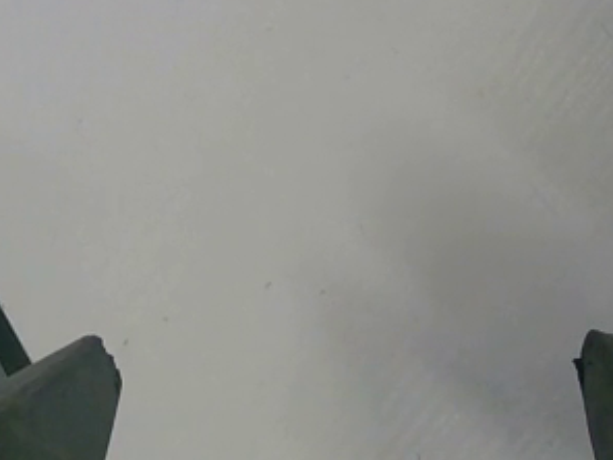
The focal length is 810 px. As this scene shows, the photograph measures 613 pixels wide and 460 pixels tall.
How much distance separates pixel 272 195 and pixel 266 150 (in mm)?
14

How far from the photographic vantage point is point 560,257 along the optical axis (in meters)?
0.18

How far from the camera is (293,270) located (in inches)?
9.13

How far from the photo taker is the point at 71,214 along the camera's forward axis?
29.9 centimetres

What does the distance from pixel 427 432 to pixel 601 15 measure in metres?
0.11

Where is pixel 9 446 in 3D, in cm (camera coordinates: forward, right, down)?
(10.6, -3.8, 2.8)

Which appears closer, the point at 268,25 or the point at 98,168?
the point at 268,25

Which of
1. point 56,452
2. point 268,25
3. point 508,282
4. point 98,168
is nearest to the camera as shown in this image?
point 56,452

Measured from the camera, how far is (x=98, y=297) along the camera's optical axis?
0.29 m

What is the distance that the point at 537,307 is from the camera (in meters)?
0.18

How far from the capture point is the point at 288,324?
23.1 centimetres

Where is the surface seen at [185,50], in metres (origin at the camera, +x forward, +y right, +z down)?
(0.268, -0.039, -0.058)

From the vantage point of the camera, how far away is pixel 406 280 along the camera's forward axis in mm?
208

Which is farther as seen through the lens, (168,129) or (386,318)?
(168,129)

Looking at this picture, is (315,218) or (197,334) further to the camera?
(197,334)

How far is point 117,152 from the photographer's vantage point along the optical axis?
28.6 centimetres

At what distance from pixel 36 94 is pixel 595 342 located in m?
0.25

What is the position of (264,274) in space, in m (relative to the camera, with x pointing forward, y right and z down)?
(0.239, -0.012, 0.013)

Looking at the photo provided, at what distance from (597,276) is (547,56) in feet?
0.17

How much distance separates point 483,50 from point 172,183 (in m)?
0.11

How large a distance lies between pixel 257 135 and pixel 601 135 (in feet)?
0.34

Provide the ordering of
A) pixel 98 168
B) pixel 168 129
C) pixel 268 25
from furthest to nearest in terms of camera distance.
pixel 98 168 → pixel 168 129 → pixel 268 25

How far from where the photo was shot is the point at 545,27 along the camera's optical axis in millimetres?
190
